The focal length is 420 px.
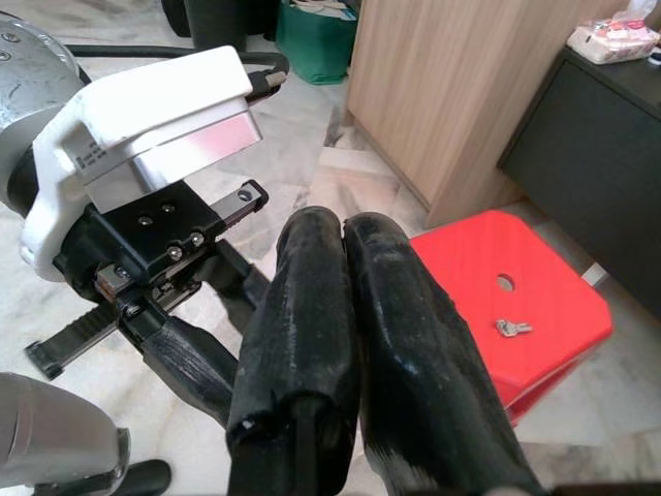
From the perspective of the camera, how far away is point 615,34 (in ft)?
2.807

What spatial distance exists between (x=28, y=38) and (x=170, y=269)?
0.113m

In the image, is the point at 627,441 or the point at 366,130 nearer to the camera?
the point at 627,441

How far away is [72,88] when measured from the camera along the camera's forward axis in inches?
6.54

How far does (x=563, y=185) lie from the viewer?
0.983 metres

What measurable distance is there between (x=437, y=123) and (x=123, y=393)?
95.4cm

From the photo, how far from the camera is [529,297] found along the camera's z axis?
59.9 centimetres

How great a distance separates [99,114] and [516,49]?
3.187 ft

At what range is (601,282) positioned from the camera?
1.196 m

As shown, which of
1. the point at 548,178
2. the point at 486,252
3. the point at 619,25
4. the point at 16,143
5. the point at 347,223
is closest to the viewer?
the point at 347,223

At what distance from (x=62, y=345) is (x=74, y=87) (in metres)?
0.101

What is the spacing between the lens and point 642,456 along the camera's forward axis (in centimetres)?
90.7

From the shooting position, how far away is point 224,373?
0.449 feet

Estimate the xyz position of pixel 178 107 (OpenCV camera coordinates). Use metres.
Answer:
(-0.036, -0.031, 0.097)

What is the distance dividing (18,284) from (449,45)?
1147mm

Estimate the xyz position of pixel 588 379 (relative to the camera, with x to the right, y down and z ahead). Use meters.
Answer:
(0.621, 0.336, 1.002)

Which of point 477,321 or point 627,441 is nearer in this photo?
point 477,321

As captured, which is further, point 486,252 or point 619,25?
point 619,25

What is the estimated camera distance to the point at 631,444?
3.010 ft

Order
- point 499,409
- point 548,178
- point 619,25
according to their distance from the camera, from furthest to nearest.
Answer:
point 548,178 > point 619,25 > point 499,409

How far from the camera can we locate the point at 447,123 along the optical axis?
1045 mm

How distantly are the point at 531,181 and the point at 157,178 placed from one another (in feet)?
3.644

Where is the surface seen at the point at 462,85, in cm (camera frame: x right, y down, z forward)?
(30.6, -36.1, 97.1)
